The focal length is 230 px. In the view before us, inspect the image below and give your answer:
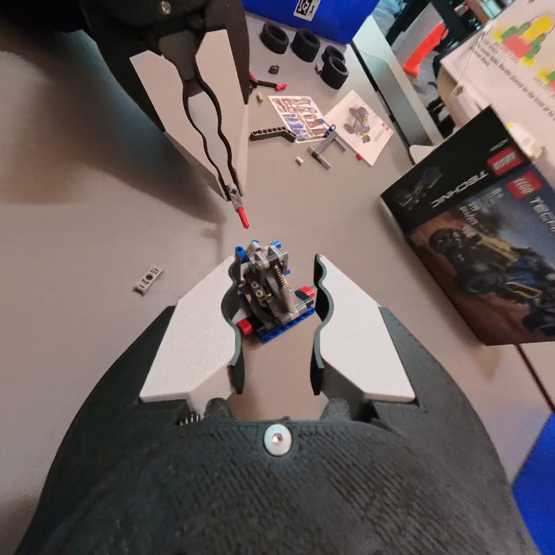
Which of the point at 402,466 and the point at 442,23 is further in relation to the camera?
the point at 442,23

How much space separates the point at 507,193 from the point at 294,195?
0.214 m

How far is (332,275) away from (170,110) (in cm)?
15.8

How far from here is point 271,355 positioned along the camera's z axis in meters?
0.198

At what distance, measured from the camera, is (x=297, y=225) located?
0.260 m

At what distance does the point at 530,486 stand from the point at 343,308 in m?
0.357

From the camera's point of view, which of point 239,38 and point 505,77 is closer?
point 239,38

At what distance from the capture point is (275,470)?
4.5cm

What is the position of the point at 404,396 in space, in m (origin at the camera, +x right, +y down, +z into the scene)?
(0.034, 0.032, 0.062)

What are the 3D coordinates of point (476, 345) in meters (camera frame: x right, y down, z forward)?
(0.273, 0.094, 0.320)

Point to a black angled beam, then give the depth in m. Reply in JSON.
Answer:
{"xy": [276, 133], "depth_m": 0.288}

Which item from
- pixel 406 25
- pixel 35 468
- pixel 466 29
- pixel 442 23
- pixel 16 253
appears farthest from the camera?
pixel 442 23

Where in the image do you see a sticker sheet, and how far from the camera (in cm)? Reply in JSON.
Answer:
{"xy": [297, 118], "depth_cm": 32.7}

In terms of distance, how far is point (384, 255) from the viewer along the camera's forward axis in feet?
1.003

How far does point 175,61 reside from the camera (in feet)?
0.565

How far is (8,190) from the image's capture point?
161 mm

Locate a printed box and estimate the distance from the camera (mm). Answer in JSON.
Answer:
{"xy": [480, 234], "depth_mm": 266}

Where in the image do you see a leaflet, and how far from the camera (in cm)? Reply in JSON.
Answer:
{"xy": [359, 127], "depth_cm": 38.4}

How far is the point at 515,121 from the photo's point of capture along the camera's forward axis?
0.983 feet

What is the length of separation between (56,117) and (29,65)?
0.055 m

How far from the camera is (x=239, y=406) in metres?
0.175
